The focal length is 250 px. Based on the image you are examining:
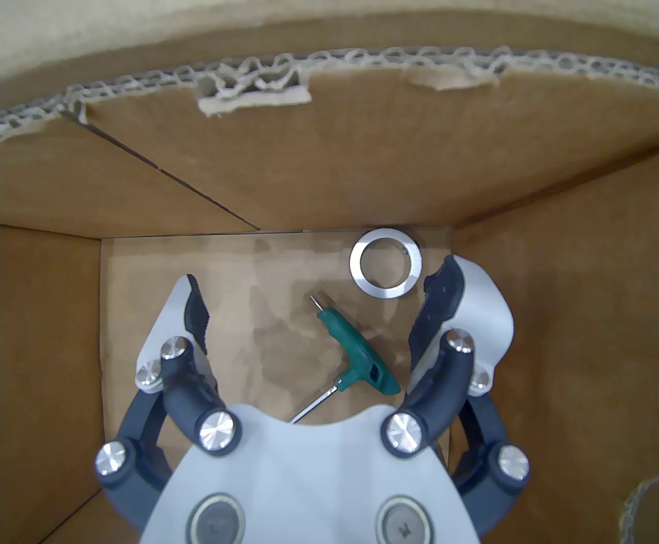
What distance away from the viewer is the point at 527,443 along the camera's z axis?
10.6 centimetres

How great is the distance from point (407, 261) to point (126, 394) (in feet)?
0.853

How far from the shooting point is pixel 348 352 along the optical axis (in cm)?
17.9

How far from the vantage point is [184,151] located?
7.3cm

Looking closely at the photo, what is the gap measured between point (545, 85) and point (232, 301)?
0.206 metres

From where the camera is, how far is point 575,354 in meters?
0.087

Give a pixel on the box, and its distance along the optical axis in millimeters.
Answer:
(330, 155), 77 millimeters

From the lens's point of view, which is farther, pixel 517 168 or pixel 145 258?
pixel 145 258

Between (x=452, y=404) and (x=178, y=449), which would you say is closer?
(x=452, y=404)

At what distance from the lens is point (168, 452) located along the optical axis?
19.5 cm

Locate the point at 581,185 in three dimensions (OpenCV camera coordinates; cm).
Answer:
(10.1, -2.9, 8.8)

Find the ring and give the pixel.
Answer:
[386, 262]

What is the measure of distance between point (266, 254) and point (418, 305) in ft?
0.415

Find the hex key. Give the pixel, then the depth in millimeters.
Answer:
(355, 351), 176 millimeters

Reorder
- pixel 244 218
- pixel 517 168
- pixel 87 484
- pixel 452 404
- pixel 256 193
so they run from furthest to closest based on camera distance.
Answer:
pixel 87 484 → pixel 244 218 → pixel 256 193 → pixel 517 168 → pixel 452 404

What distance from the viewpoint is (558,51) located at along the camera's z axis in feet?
0.136

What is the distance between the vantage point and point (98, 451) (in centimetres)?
20.0

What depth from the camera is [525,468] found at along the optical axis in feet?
0.193

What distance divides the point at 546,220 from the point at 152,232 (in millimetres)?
248

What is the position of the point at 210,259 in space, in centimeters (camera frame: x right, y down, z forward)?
(-9.3, -0.1, 20.2)
